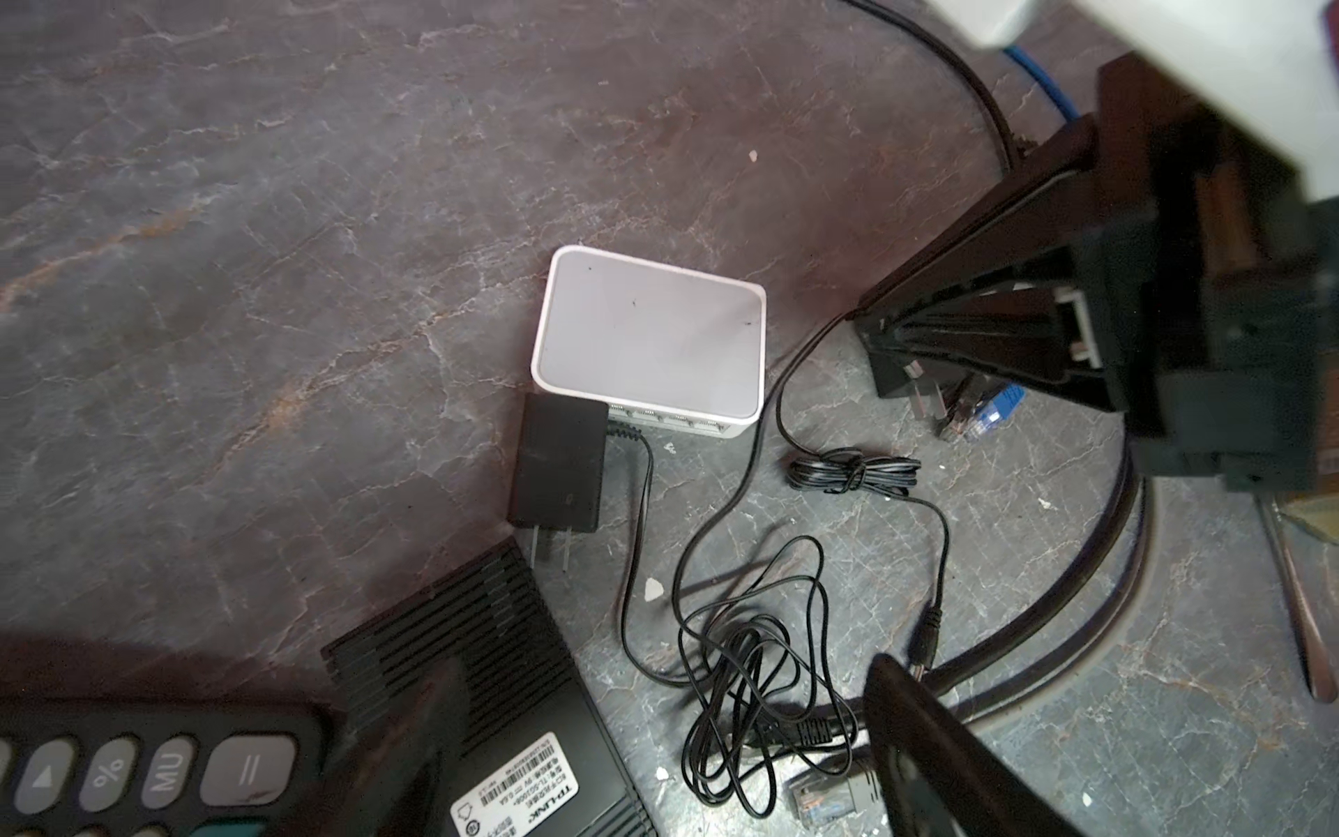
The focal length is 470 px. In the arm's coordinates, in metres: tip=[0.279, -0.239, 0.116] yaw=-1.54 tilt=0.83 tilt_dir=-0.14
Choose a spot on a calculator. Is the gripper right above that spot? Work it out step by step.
Calculator: pixel (109, 768)
Spot straight below the gripper: (611, 643)
Gap right in the picture ~ -0.149 m
Gap up in the picture ~ -0.026 m
Picture right, in the arm's axes = (cos(yaw), sin(yaw)) = (cos(-1.54), sin(-1.54)) = (0.031, -1.000)
Picture up, in the arm's axes = (-sin(yaw), cos(yaw)) = (1.000, 0.031)
Move = gap right * picture right + gap up * picture up = -0.149 * (0.031, -1.000) + (-0.026) * (1.000, 0.031) = (-0.031, 0.148) m
Goal = tip + move = (0.279, -0.239) + (-0.031, 0.148) = (0.248, -0.091) m
Length of the move = sqrt((-0.031)**2 + 0.148**2) = 0.151 m
Lined up (within 0.02 m)? 0.151 >= 0.02, so no
